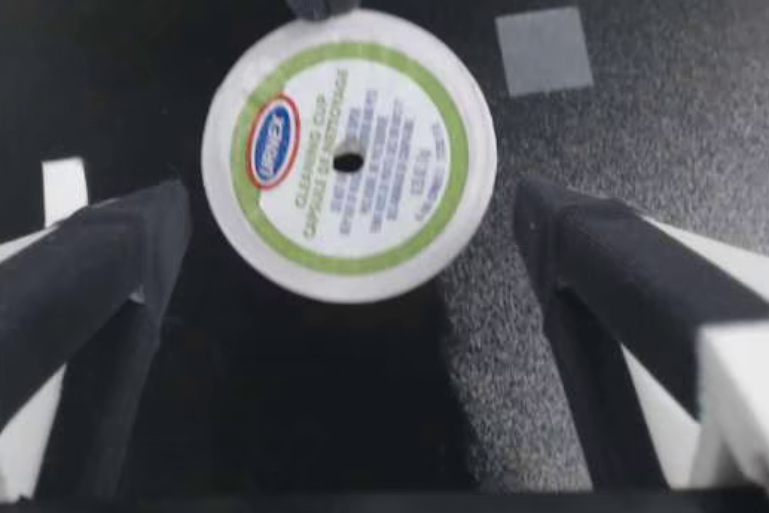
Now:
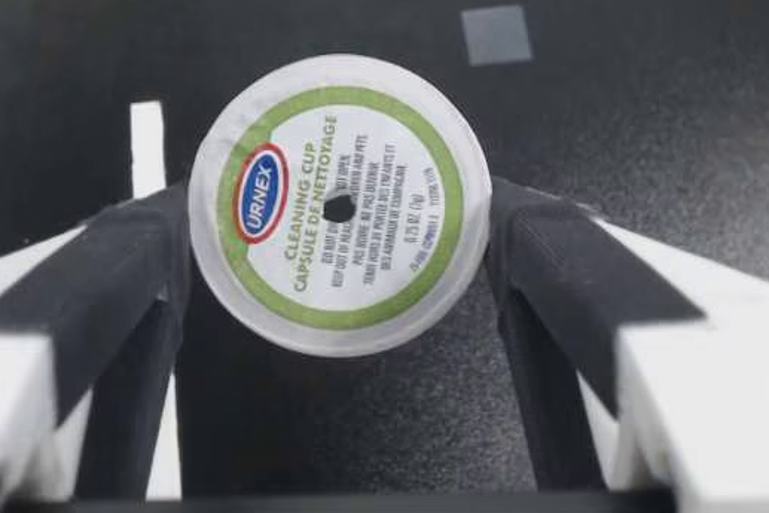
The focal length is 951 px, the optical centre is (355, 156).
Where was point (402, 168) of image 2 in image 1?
moved
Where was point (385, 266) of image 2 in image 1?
moved
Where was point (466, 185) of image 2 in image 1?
moved
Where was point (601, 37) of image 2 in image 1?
[688, 53]
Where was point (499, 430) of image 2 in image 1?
out of view
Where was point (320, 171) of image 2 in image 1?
moved
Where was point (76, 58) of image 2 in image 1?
out of view
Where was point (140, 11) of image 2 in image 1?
[54, 28]
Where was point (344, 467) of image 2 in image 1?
out of view
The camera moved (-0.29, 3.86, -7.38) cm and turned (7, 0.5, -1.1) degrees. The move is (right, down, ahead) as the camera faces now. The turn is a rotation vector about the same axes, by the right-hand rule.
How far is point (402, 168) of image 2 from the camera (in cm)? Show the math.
In image 1: it moved, so can't triangulate
Depth ~ 12.3 cm
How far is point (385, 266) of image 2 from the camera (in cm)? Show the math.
In image 1: it moved, so can't triangulate
Depth ~ 12.2 cm
